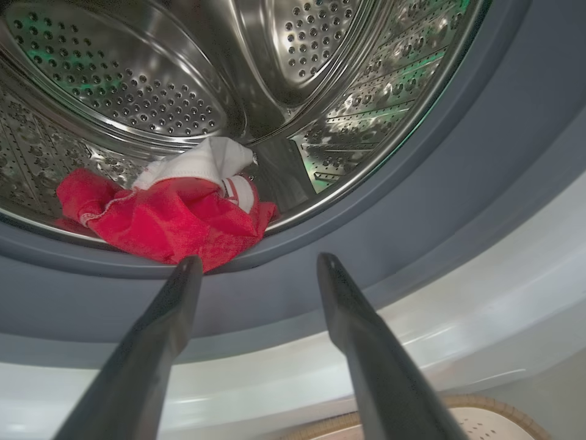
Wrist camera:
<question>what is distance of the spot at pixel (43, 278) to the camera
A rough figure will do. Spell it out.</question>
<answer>nineteen centimetres</answer>
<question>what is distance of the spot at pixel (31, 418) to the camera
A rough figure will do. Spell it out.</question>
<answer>nineteen centimetres</answer>
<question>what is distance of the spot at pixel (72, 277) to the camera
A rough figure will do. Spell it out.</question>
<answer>twenty centimetres</answer>
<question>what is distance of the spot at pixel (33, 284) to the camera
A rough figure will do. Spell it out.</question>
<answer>eighteen centimetres</answer>
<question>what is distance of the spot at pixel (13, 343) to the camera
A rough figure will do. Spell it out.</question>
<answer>fifteen centimetres</answer>
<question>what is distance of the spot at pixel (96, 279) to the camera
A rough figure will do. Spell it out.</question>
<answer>twenty-one centimetres</answer>
